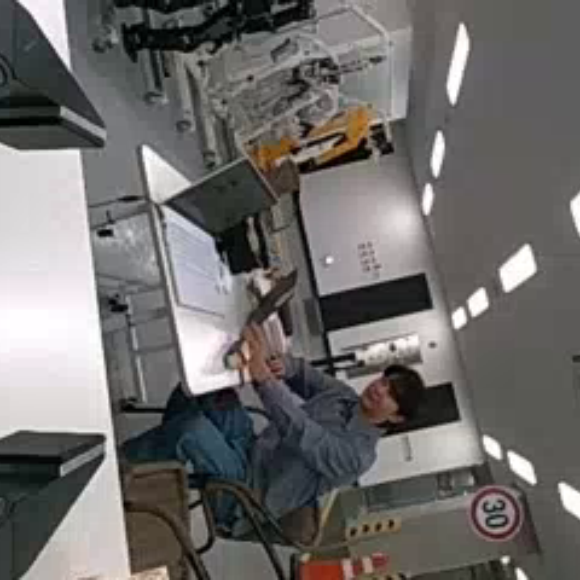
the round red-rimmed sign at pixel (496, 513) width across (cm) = 45.5
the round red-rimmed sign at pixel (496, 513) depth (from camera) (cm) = 445.6
